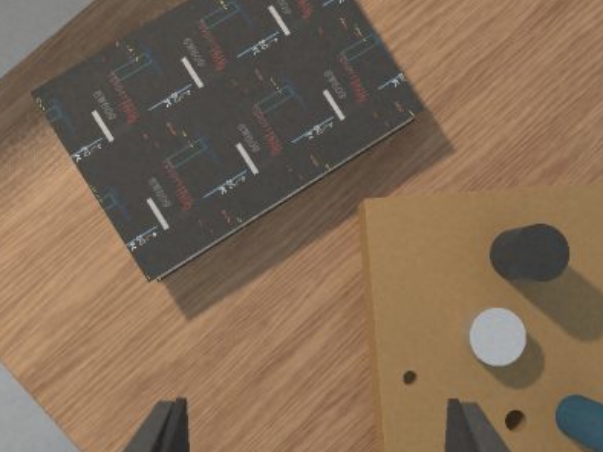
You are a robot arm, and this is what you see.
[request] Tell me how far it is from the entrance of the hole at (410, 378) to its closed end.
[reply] 7 millimeters
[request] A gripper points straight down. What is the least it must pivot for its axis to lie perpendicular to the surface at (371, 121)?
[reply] 0 deg
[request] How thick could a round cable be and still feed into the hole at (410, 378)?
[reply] 8 millimeters
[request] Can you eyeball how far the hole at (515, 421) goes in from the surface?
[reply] 19 millimeters
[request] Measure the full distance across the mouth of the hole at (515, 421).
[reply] 13 millimeters
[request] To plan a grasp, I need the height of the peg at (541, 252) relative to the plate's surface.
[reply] 41 millimeters
